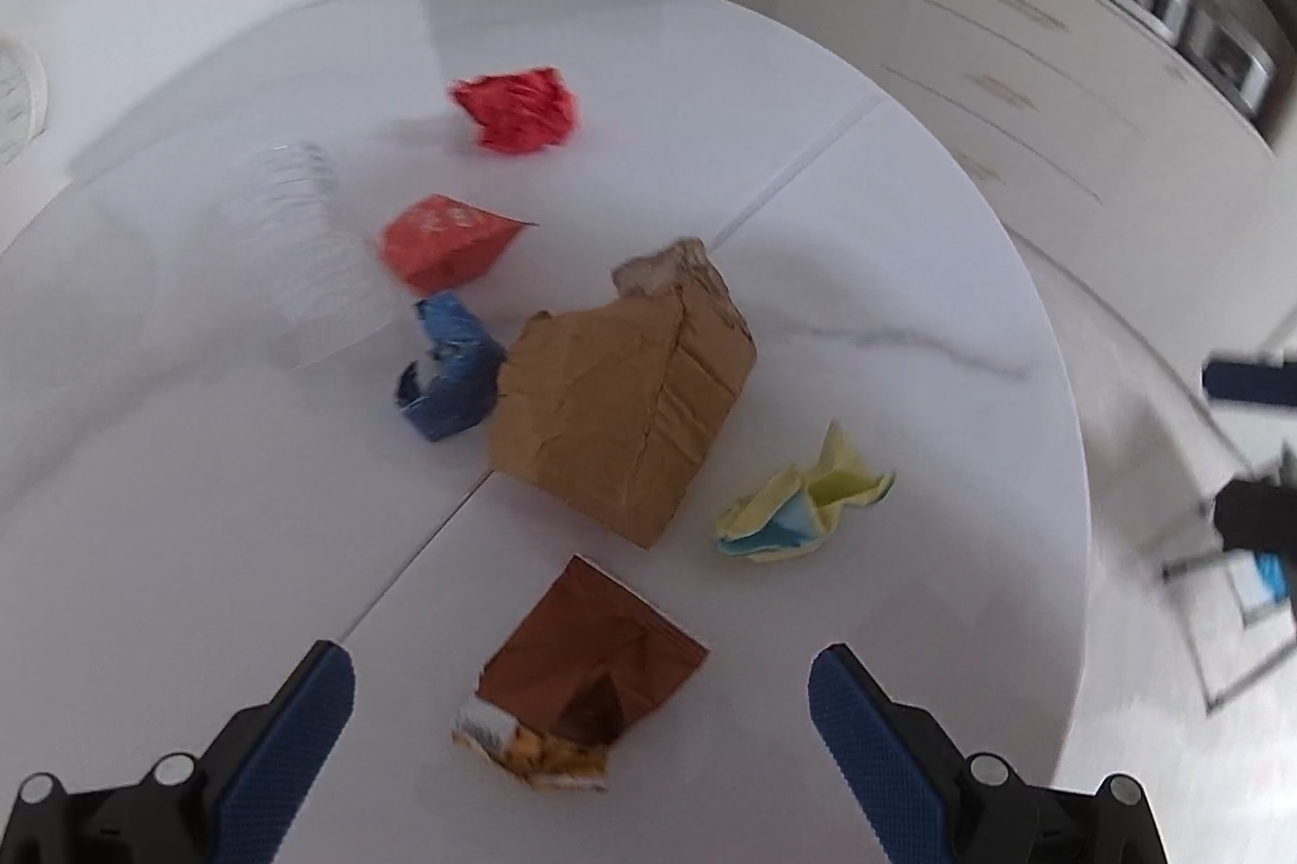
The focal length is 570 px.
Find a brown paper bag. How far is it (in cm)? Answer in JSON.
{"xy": [618, 397], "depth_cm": 14.7}
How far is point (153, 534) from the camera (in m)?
0.186
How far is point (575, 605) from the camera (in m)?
0.167
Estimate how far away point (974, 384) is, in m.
0.196
